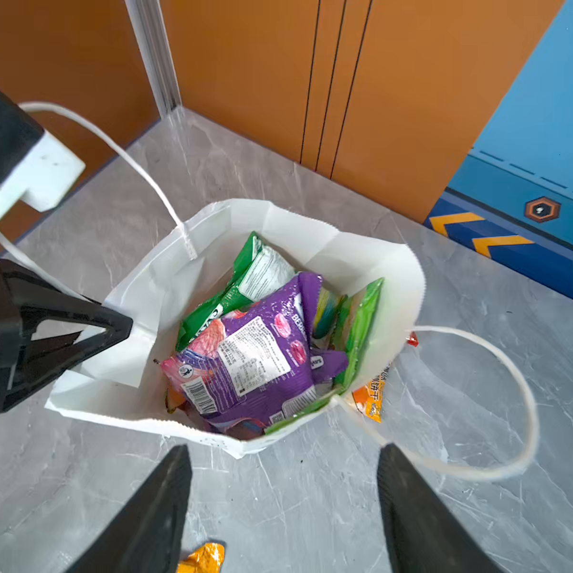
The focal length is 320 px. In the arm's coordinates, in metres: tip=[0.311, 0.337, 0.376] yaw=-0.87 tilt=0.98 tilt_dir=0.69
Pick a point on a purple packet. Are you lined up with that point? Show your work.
Purple packet: at (251, 361)
Going straight down, the gripper lands at: (272, 467)
Offset right in the image: about -0.020 m
Offset up in the image: about 0.074 m
Image right, in the arm's axes = (cos(yaw), sin(yaw)) = (cos(-0.87), sin(-0.87)) = (0.645, -0.764)
Image up, in the arm's axes = (-sin(yaw), cos(yaw)) = (0.764, 0.645)
Move = offset right * image right + offset up * image up = -0.020 * (0.645, -0.764) + 0.074 * (0.764, 0.645) = (0.044, 0.063) m
Goal = tip + move = (0.311, 0.337) + (0.044, 0.063) = (0.355, 0.400) m
Length of the move = sqrt(0.044^2 + 0.063^2) = 0.077 m
Lined up (within 0.02 m)? 0.077 >= 0.02, so no
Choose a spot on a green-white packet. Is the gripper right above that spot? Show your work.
Green-white packet: at (259, 278)
Going straight down, the gripper lands at: (272, 467)
Offset right in the image: about -0.016 m
Offset up in the image: about 0.147 m
Image right, in the arm's axes = (cos(yaw), sin(yaw)) = (cos(-0.87), sin(-0.87)) = (0.645, -0.764)
Image up, in the arm's axes = (-sin(yaw), cos(yaw)) = (0.764, 0.645)
Move = offset right * image right + offset up * image up = -0.016 * (0.645, -0.764) + 0.147 * (0.764, 0.645) = (0.102, 0.107) m
Goal = tip + move = (0.311, 0.337) + (0.102, 0.107) = (0.413, 0.444) m
Length of the move = sqrt(0.102^2 + 0.107^2) = 0.148 m
Lined up (within 0.02 m)? 0.148 >= 0.02, so no
